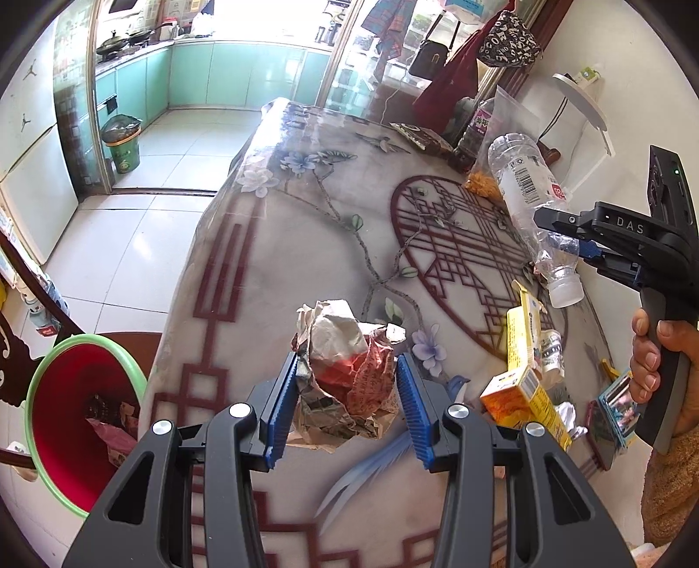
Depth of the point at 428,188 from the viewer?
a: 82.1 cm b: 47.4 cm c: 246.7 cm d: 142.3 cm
b
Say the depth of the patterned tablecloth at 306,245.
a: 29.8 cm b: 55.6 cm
a
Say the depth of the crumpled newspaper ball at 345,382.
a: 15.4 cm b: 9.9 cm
b
